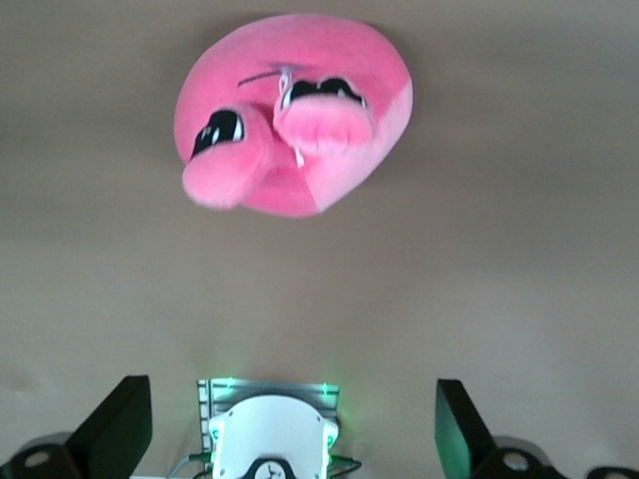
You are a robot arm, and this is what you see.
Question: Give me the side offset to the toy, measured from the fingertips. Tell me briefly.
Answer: Approximately 0.7 cm left.

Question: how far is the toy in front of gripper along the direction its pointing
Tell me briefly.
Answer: Roughly 10.6 cm ahead of the tips.

